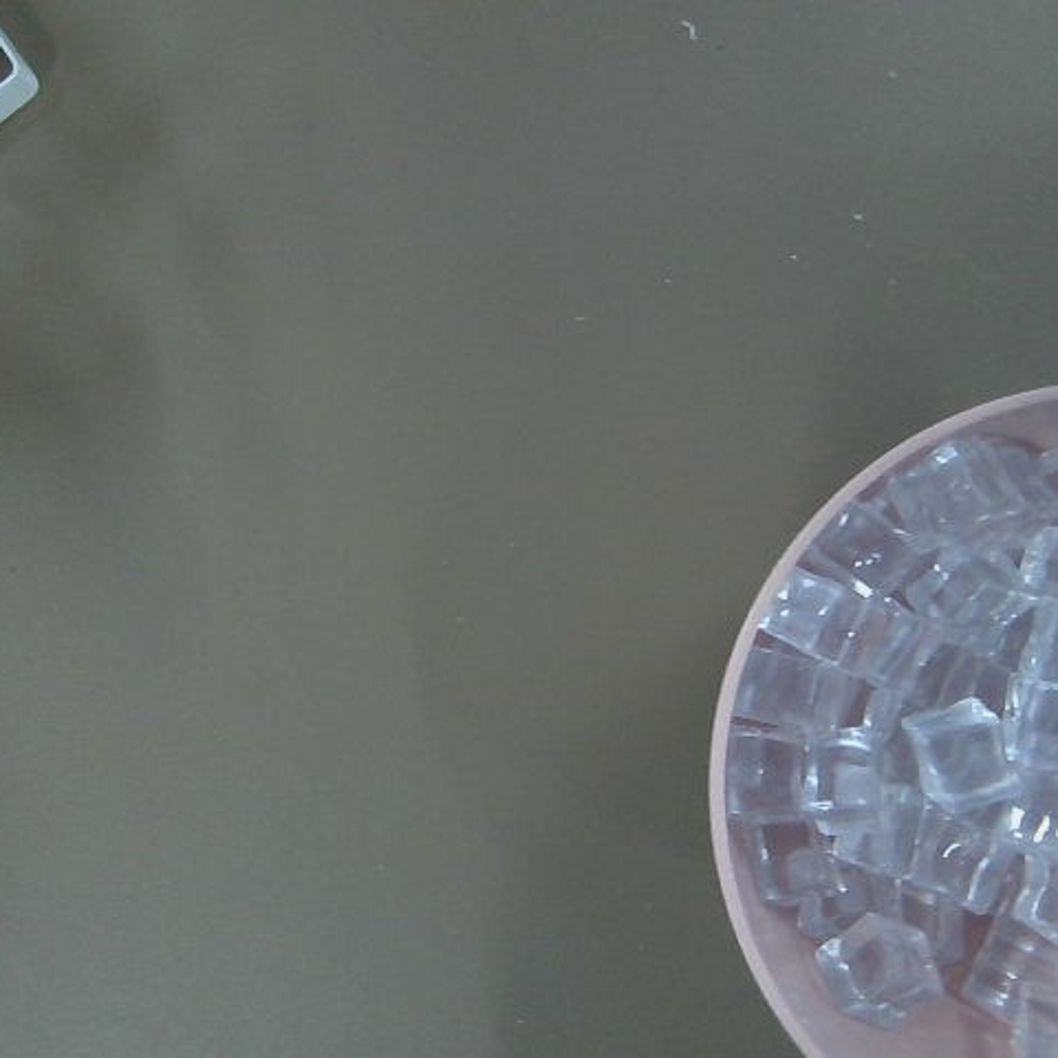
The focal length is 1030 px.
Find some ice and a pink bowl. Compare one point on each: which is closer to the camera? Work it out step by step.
Ice: pixel (878, 968), depth ≈ 28.1 cm
Pink bowl: pixel (1050, 417), depth ≈ 25.5 cm
Comparison: 25.5 < 28.1
Closer to the camera: pink bowl
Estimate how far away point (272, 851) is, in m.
0.346
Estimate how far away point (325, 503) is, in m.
0.348
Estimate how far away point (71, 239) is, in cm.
35.3
